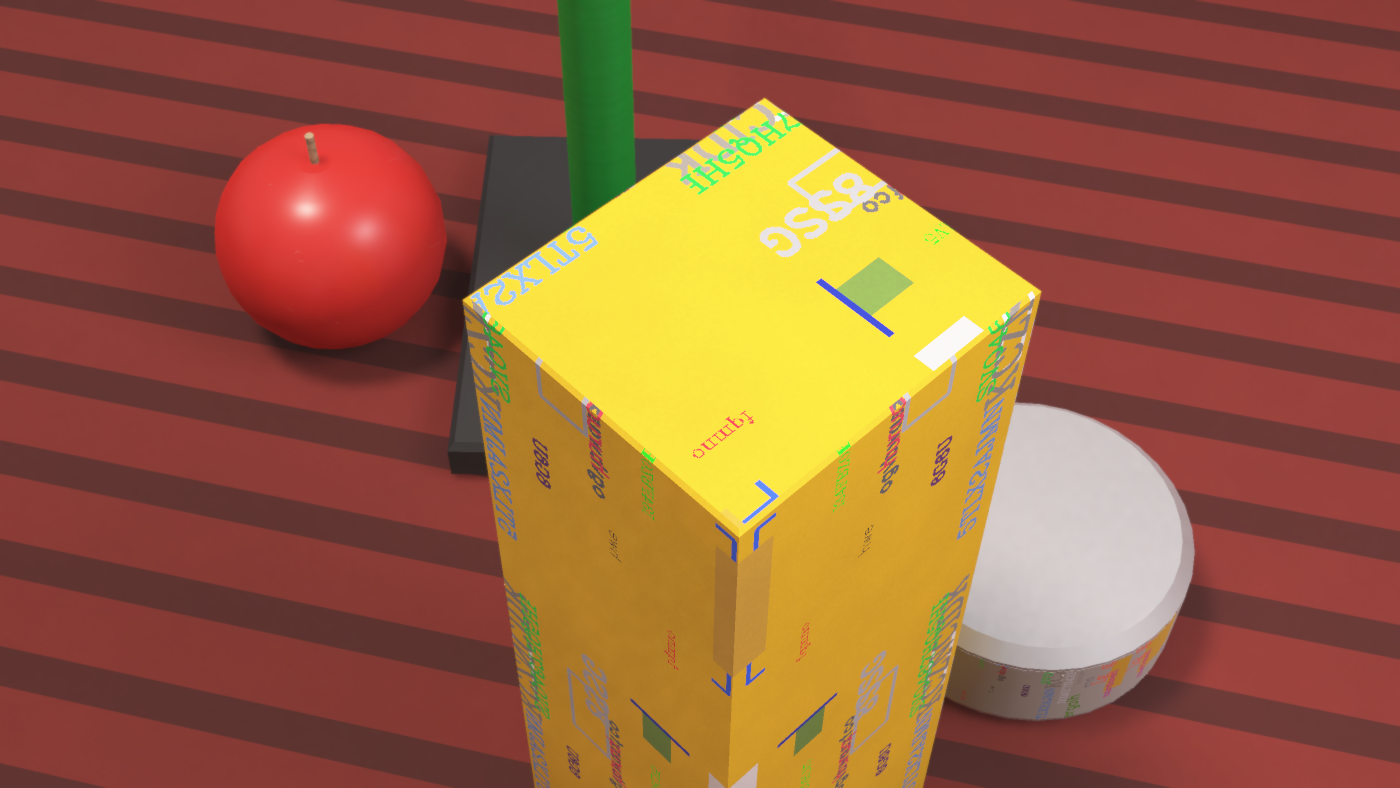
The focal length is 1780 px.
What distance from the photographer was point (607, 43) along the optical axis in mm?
461

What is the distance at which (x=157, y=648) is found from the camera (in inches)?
19.02

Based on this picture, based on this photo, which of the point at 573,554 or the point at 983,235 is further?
the point at 983,235

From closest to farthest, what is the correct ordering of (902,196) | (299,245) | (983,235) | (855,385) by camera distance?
(855,385) < (902,196) < (299,245) < (983,235)

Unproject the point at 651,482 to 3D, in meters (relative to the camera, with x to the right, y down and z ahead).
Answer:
(-0.008, 0.014, 0.286)

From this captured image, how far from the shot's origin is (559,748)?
0.412 metres

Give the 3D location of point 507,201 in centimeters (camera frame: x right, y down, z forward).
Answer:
(-6.1, -6.1, 56.7)

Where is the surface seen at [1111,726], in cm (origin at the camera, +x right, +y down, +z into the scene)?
(10.9, 8.8, 47.1)

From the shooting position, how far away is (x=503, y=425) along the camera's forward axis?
0.321 metres

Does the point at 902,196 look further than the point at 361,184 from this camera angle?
No

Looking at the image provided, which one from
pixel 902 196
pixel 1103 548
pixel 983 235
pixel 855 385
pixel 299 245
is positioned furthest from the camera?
pixel 983 235

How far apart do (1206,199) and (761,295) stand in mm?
333

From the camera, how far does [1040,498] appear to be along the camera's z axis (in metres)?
0.473

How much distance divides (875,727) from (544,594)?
0.084 m

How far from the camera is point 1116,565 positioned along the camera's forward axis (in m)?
0.460

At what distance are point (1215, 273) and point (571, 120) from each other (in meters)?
0.221

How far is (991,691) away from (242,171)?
258 mm

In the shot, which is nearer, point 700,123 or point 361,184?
point 361,184

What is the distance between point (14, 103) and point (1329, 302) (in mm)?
446

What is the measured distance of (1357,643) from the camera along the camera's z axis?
48.7 centimetres

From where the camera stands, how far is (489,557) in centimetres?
50.2

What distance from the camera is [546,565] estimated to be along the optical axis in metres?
0.347
